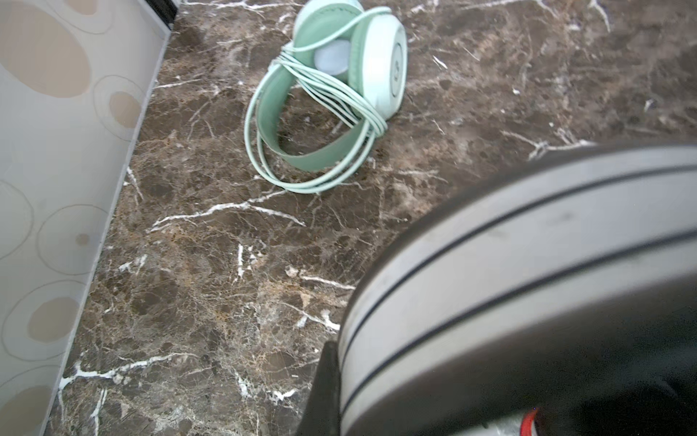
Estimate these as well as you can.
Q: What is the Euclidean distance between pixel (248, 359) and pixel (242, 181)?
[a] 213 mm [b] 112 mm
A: a
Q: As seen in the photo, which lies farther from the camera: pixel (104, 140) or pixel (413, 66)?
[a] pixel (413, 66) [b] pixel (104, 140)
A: b
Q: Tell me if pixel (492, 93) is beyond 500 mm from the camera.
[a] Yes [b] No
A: b
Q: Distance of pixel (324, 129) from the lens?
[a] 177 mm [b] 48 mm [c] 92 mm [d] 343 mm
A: d
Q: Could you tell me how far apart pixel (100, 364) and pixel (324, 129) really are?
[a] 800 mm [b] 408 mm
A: b
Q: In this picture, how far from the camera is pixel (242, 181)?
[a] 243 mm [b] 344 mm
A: b
